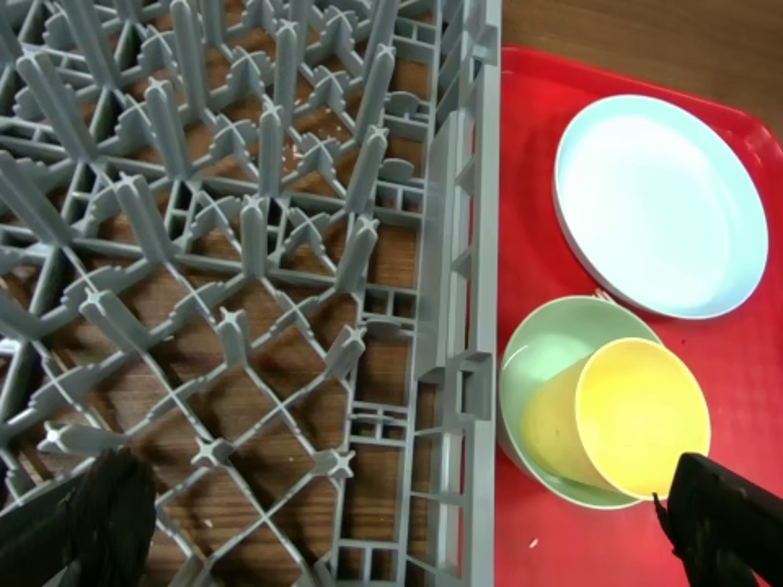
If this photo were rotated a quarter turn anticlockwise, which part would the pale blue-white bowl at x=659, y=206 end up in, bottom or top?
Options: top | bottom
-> top
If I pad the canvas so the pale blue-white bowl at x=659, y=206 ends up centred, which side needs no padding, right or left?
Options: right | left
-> left
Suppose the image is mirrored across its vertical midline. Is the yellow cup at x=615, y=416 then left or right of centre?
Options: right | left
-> left
